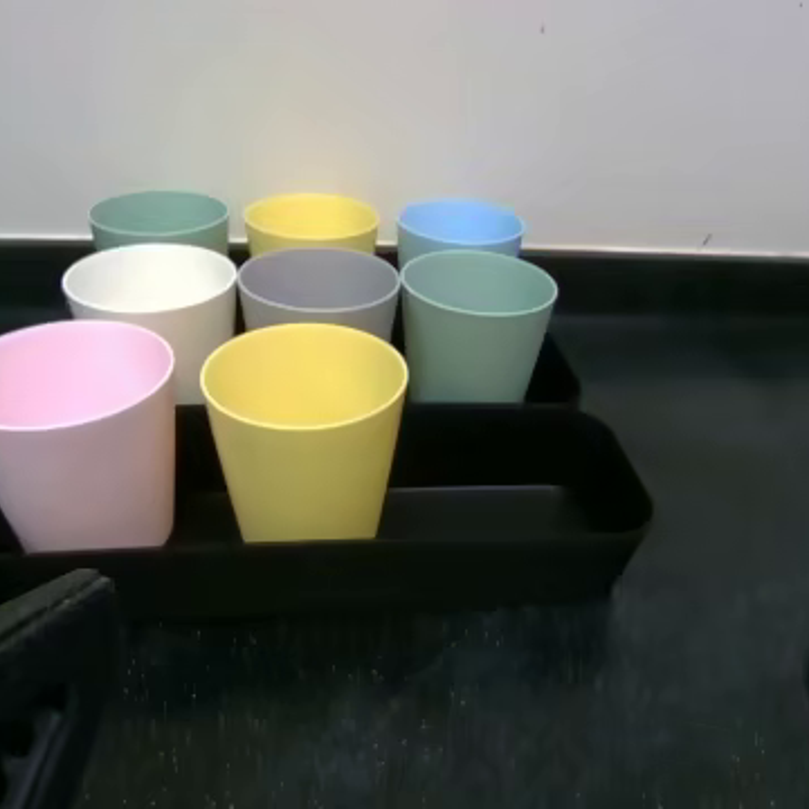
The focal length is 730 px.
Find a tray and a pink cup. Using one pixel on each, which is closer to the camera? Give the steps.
Tray: at (589, 506), depth: about 34.1 cm
Pink cup: at (68, 434), depth: about 23.5 cm
Depths: 23.5 < 34.1
Answer: pink cup
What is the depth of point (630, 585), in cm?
31.0
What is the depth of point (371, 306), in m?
0.330
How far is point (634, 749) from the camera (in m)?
0.244
